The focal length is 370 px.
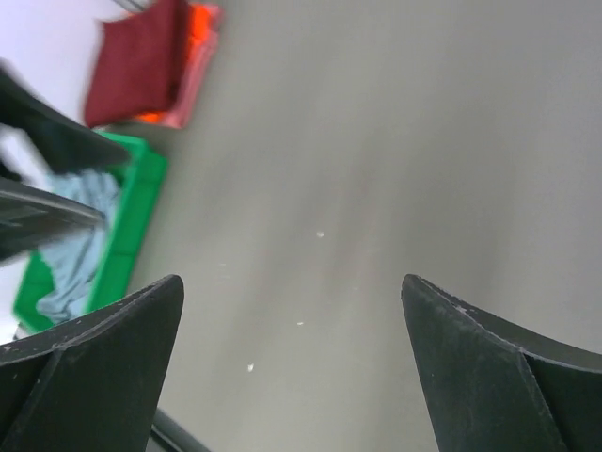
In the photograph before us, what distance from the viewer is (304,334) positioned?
0.429 m

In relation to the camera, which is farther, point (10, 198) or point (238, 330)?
point (238, 330)

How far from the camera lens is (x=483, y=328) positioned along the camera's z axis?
9.1cm

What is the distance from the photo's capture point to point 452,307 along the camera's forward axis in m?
0.106

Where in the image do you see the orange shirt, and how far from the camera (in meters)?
(193, 48), 0.621 meters

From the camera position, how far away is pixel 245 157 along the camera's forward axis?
0.540 meters

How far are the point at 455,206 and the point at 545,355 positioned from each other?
32.3 cm

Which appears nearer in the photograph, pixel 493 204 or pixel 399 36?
pixel 493 204

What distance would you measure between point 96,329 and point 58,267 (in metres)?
0.693

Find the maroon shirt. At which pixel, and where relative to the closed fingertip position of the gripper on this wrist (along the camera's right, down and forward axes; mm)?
(136, 61), offset (-286, -316, 495)

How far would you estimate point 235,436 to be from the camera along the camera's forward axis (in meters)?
0.448

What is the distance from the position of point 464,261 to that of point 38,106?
0.397 meters

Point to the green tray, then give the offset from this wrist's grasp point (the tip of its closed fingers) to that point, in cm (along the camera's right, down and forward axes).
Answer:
[127,236], offset (-27.6, -0.8, 44.2)

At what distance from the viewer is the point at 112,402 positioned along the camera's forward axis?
0.302ft

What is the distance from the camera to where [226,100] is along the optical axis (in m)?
0.590

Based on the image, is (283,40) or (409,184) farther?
(283,40)

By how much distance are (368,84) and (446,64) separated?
0.093m

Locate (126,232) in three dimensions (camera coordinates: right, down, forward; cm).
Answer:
(-27.9, 0.5, 58.6)

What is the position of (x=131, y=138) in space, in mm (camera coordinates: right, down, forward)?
(-274, -146, 592)

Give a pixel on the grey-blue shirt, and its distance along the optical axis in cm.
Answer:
(80, 255), 63.6 cm

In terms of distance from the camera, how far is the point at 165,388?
0.525m
